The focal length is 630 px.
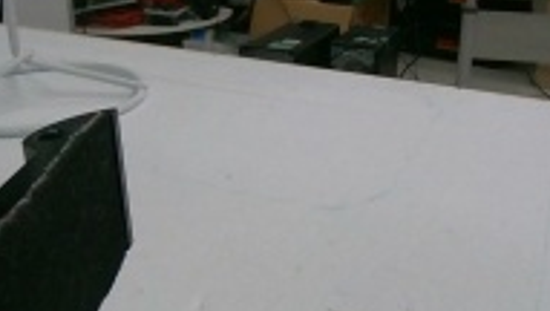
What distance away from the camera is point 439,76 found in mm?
2556

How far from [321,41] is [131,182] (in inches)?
60.07

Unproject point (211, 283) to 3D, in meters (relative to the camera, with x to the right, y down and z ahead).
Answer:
(-0.022, 0.045, 0.225)

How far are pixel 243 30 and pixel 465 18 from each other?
1416 mm

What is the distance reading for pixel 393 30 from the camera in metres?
1.989

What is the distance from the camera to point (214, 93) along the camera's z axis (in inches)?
16.49

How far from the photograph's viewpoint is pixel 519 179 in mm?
298

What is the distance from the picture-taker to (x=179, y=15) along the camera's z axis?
2.616 metres

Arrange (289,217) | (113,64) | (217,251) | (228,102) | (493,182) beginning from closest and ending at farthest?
1. (217,251)
2. (289,217)
3. (493,182)
4. (228,102)
5. (113,64)

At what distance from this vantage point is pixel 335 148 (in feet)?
1.094

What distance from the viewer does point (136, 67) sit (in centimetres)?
47.7

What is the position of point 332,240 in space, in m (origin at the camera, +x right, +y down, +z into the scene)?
(0.023, 0.033, 0.250)

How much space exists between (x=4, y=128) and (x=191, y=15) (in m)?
2.384

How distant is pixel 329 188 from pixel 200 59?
0.243 meters

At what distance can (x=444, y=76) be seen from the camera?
8.390 ft

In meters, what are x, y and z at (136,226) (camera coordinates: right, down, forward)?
(-0.056, 0.028, 0.263)

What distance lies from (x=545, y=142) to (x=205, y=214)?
195 mm

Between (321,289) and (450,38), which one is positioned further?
(450,38)

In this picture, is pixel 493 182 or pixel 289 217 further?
pixel 493 182

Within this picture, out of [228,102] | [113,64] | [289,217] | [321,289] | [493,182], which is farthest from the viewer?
[113,64]

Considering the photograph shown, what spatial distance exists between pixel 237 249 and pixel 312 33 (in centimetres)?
164.9

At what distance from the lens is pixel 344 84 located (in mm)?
437

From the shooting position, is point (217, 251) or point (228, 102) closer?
point (217, 251)
